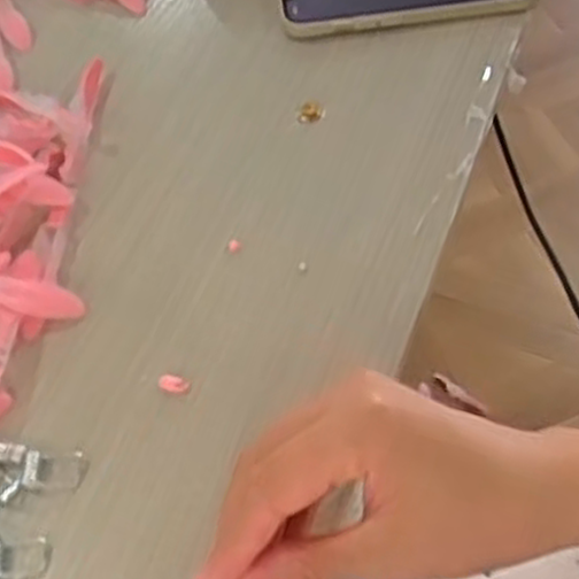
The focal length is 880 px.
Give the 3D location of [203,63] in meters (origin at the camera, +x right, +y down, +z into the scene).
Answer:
(-0.047, -0.123, 0.473)

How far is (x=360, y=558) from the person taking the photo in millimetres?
289

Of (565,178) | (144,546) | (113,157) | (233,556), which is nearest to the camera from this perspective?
(233,556)

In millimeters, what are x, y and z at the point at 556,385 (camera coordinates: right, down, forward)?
(347, 123, 1159)

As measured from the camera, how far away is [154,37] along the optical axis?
0.489 m

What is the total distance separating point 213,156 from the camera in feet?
1.455

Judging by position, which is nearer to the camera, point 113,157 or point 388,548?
point 388,548

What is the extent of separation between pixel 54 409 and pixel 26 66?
8.19 inches

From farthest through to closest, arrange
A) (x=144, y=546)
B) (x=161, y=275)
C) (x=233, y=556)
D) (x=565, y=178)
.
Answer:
(x=565, y=178)
(x=161, y=275)
(x=144, y=546)
(x=233, y=556)

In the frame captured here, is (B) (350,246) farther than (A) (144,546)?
Yes

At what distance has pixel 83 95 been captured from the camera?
45.7cm

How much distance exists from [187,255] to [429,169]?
0.124m

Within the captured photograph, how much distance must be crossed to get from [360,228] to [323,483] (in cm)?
16.5

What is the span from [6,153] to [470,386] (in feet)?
2.794

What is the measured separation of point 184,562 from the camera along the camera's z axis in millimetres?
343

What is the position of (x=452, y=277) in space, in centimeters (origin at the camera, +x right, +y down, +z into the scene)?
(23.2, -1.8, 126.2)

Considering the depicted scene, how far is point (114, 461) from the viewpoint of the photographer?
1.188ft

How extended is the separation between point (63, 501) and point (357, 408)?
140mm

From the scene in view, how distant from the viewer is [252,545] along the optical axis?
0.283 m

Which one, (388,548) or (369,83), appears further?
(369,83)

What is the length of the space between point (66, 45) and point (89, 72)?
0.038 meters

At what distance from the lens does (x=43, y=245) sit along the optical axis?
0.410 m

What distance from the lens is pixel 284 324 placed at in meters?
0.390
